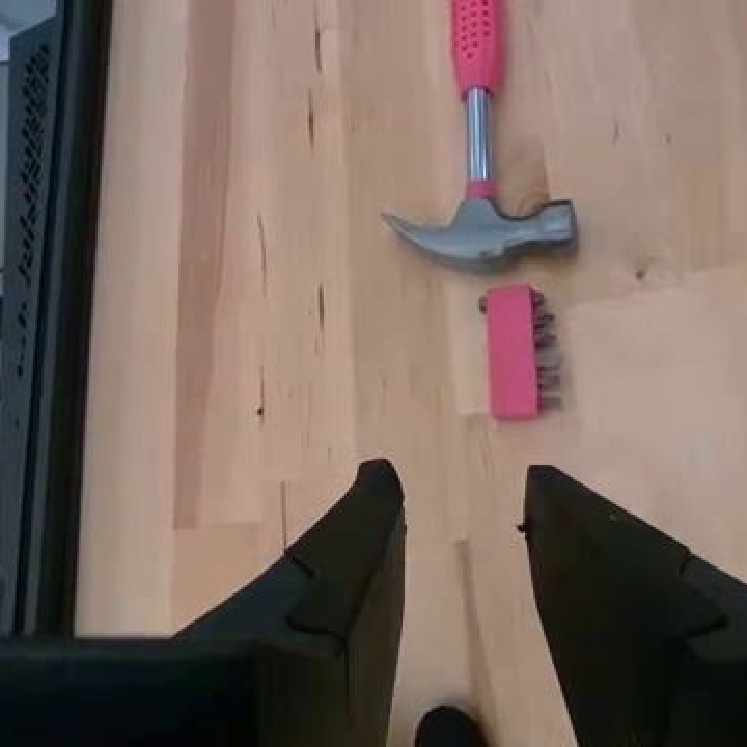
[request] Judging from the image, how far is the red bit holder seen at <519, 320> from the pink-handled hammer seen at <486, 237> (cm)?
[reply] 3.4 centimetres
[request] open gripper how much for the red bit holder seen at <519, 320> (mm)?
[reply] 24 millimetres
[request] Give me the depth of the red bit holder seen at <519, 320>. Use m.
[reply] 0.250 metres
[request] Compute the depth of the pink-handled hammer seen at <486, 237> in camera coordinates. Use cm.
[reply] 25.4 centimetres
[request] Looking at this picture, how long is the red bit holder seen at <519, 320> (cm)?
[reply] 5.0 centimetres
